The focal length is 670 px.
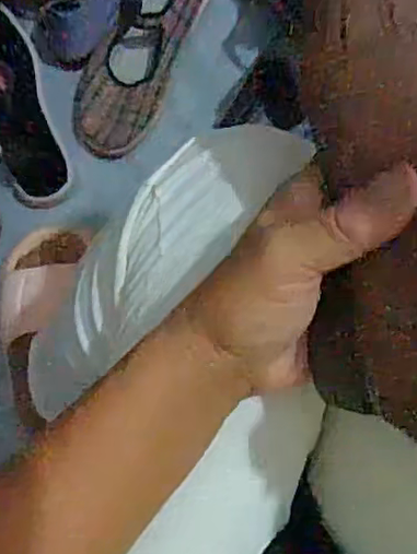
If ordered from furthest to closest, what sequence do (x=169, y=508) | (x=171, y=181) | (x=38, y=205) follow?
1. (x=38, y=205)
2. (x=171, y=181)
3. (x=169, y=508)

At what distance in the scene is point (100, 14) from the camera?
73.1 cm

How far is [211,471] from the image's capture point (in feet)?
1.018

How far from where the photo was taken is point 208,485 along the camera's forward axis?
0.312m

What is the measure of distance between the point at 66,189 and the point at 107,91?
114mm

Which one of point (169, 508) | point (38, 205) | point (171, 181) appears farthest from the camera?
point (38, 205)

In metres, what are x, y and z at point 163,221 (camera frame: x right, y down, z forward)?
(-0.022, -0.027, 0.338)

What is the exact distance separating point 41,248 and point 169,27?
0.269m

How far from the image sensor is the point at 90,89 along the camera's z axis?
2.406 ft

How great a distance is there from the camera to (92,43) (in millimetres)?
735

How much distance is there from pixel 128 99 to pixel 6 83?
137 millimetres

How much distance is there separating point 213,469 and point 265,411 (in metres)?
0.037

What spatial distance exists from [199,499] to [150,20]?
56.2cm

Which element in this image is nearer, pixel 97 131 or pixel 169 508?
pixel 169 508

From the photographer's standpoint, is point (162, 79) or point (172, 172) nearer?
point (172, 172)

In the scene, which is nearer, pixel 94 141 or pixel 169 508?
pixel 169 508

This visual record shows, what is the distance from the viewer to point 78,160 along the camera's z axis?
0.725 meters

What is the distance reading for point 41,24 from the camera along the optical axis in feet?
2.442

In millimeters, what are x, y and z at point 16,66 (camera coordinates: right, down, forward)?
(-208, -227, 743)

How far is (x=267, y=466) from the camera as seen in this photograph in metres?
0.330

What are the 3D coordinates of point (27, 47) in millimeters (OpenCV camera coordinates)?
(-195, -247, 743)

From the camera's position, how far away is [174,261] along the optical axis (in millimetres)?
332

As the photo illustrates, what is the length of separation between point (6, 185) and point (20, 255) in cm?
8.4
